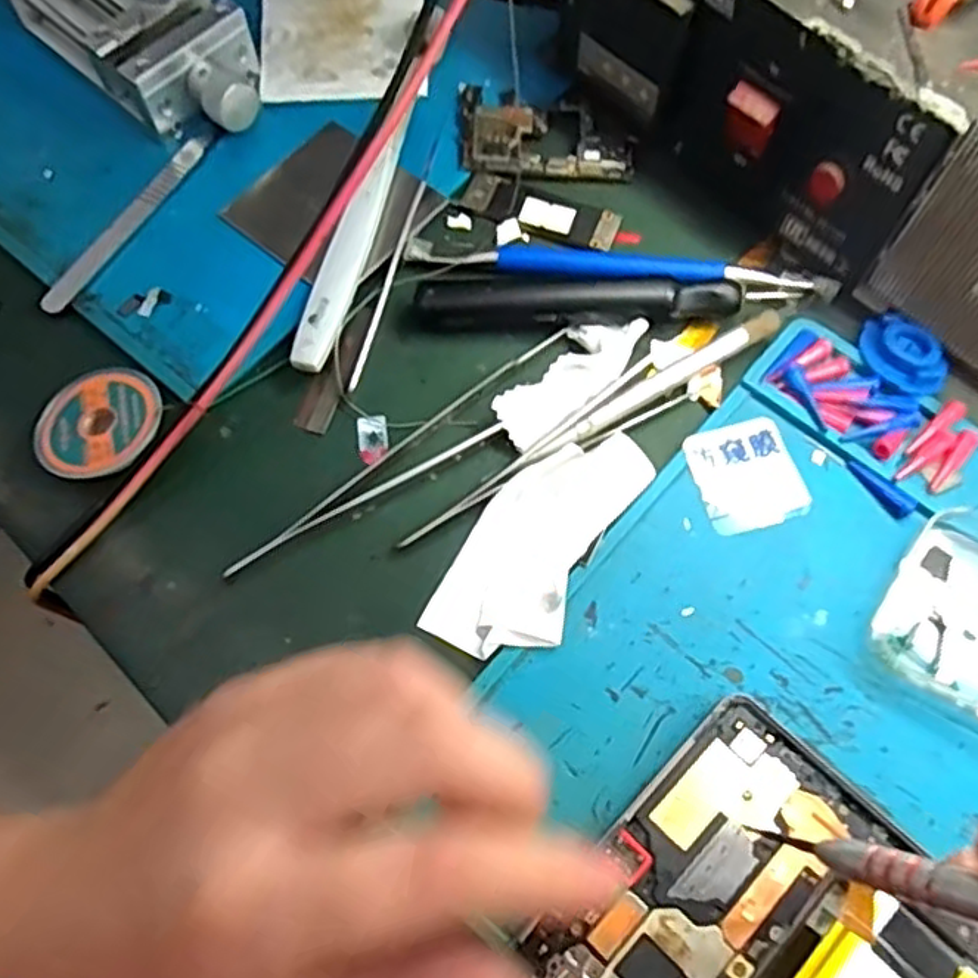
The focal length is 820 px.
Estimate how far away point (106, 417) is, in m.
0.285
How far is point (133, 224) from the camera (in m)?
0.326
